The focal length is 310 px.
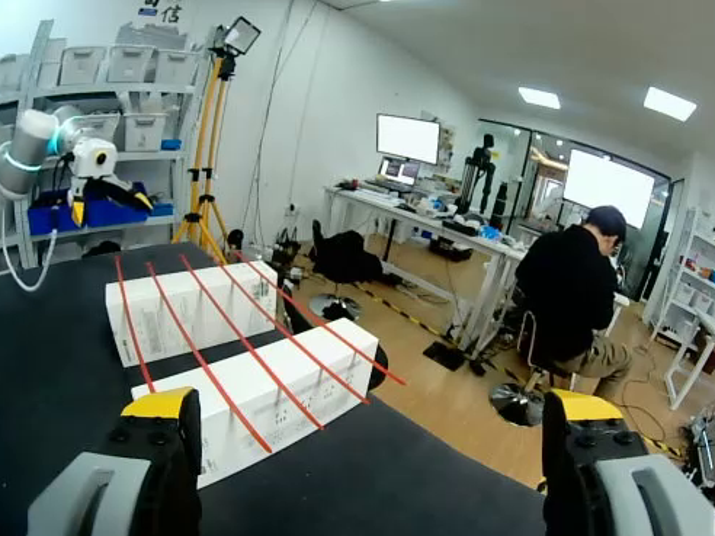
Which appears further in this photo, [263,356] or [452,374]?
[452,374]

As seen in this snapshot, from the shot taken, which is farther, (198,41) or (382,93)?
(382,93)

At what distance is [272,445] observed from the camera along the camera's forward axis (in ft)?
0.948

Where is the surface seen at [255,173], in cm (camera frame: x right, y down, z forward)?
(-95.0, -86.2, 262.1)

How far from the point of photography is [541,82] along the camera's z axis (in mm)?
2932

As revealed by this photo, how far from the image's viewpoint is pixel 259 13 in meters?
1.877

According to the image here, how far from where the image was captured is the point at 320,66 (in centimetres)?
258.8

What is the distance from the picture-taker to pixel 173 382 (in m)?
0.232

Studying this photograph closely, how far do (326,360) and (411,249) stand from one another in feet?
12.214

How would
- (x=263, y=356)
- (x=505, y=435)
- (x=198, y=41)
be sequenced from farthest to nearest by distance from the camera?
(x=198, y=41), (x=505, y=435), (x=263, y=356)

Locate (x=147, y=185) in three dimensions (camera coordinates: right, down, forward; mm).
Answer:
(-1602, -614, 1867)

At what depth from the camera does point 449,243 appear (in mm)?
3867

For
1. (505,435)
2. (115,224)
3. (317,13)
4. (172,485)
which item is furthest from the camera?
(317,13)

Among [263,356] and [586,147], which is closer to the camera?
[263,356]

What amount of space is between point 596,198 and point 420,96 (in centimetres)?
317.3

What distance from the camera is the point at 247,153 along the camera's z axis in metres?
2.475

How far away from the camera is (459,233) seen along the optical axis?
1757 mm

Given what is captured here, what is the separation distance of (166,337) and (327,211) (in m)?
2.265

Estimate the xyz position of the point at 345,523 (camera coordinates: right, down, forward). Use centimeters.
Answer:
(-1.6, 25.6, 22.8)

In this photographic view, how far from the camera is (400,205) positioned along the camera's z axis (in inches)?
85.52

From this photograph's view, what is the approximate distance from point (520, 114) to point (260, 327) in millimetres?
6021

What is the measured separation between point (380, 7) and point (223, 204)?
8.118ft

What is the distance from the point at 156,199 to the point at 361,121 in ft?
7.978
